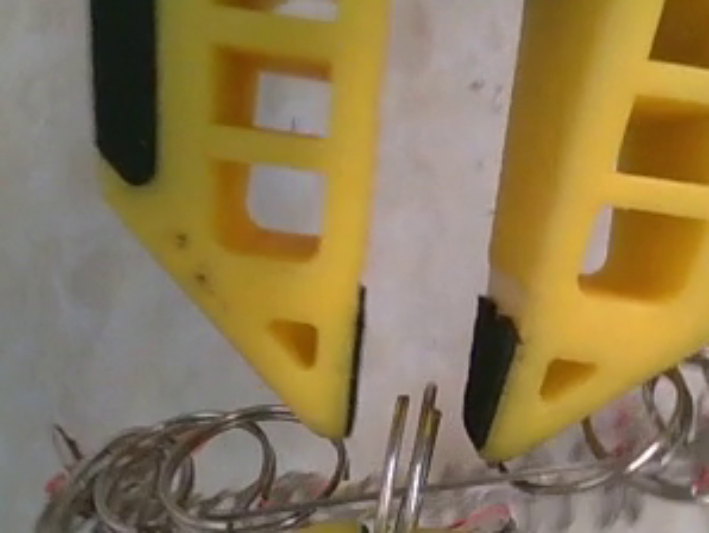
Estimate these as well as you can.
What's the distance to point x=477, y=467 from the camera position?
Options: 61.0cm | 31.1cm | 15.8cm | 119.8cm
31.1cm
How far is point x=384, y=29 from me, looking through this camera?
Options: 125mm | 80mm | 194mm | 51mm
80mm
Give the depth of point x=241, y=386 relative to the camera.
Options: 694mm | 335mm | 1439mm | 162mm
335mm
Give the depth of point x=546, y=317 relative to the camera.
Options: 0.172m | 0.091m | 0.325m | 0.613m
0.091m
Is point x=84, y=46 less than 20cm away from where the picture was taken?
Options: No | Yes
No
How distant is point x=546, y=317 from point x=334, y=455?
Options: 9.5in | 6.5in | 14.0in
9.5in
